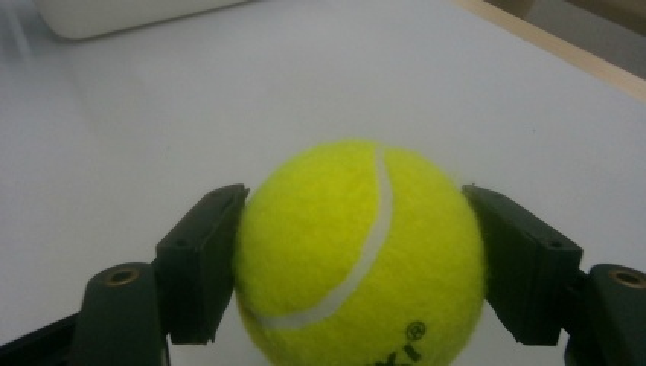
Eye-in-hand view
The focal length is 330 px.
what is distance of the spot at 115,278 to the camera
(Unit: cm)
6.3 cm

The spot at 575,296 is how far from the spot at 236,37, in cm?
31.0 cm

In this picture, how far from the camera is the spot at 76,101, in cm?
23.4 cm

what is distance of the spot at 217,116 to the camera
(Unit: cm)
23.6 cm

